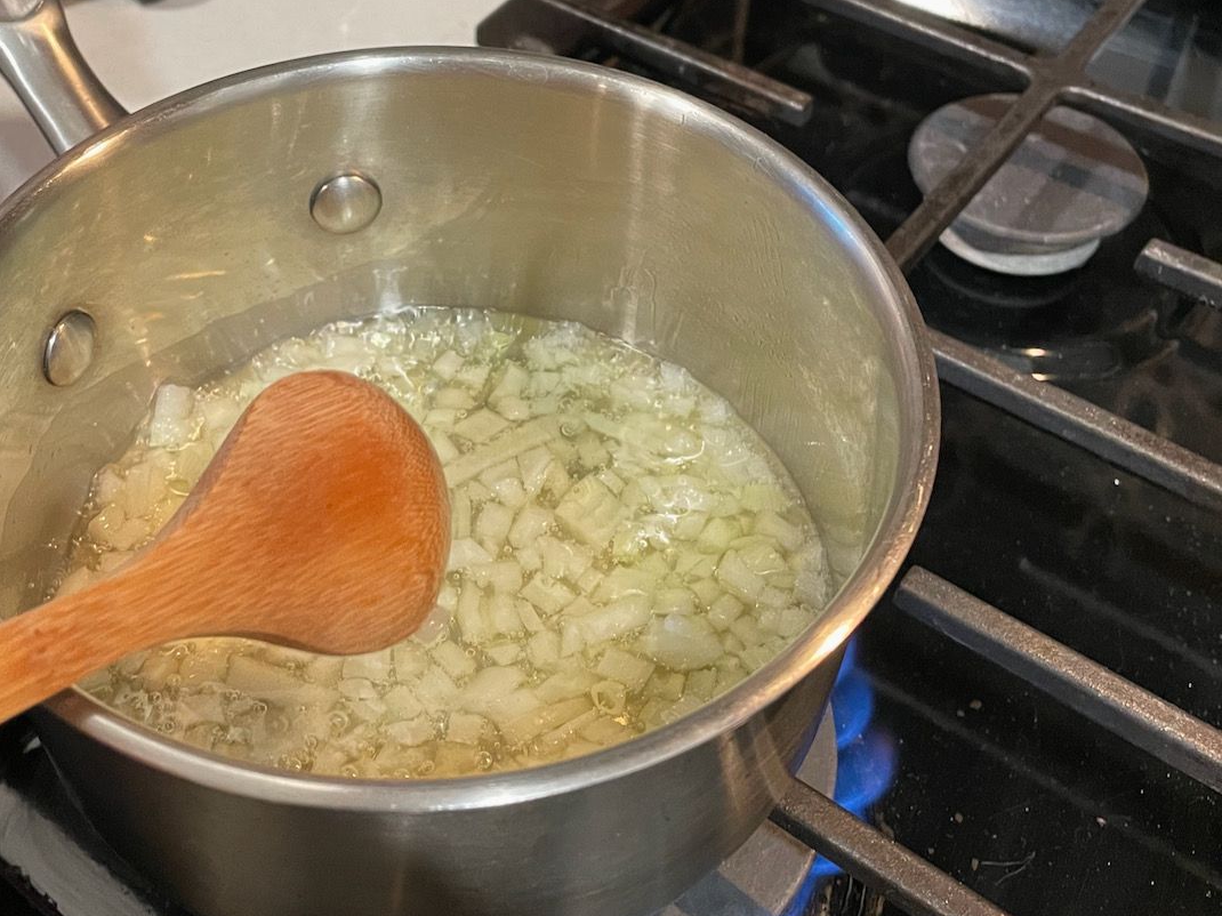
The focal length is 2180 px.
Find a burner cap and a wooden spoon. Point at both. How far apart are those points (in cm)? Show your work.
Burner cap: at (1034, 187), depth: about 49.1 cm
Wooden spoon: at (234, 561), depth: about 38.3 cm
Difference across the image: about 18.4 cm
Depth difference = 49.1 - 38.3 = 10.8 cm
Distance = sqrt(difference across the image^2 + depth difference^2) = sqrt(18.4^2 + 10.8^2) = 21.3 cm
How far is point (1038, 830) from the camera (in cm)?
41.5
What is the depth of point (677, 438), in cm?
48.7
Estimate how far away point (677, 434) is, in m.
0.49
